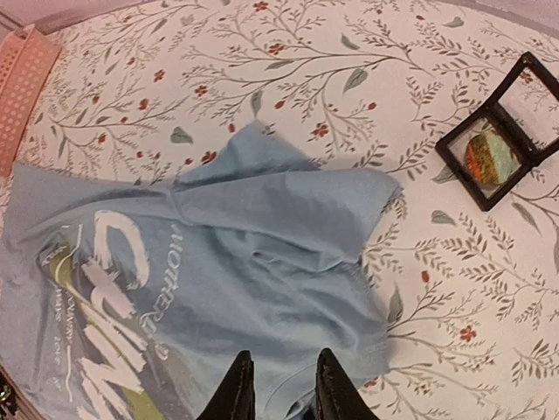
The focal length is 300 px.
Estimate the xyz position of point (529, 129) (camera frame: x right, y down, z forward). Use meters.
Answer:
(0.227, -0.072, 0.200)

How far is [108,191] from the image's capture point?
30.4 cm

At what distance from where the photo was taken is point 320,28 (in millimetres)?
267

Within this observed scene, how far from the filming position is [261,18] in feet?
0.947

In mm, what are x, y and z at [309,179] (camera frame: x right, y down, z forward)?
(23, -23, 236)

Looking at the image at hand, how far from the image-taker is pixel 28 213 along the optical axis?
0.357 metres

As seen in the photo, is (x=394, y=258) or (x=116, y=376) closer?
(x=394, y=258)

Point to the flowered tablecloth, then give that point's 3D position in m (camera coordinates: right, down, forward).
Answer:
(349, 52), at (0.066, -0.149, 0.255)

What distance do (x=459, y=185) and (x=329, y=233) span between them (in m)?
0.116

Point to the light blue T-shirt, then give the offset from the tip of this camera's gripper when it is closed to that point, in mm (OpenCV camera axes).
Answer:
(219, 254), offset (-56, -12, 164)

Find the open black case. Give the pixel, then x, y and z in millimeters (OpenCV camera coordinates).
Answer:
(460, 178), at (144, -24, 209)

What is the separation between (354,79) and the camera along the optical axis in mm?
250

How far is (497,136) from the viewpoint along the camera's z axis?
0.207 metres

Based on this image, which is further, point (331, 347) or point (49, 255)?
point (49, 255)

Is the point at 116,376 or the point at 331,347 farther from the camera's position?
the point at 116,376

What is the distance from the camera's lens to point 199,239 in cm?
26.2

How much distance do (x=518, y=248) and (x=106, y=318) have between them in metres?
0.417

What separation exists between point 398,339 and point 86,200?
14.57 inches

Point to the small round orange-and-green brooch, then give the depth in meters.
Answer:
[488, 157], 0.196 meters

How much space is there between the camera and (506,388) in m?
0.175

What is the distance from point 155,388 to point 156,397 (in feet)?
0.039
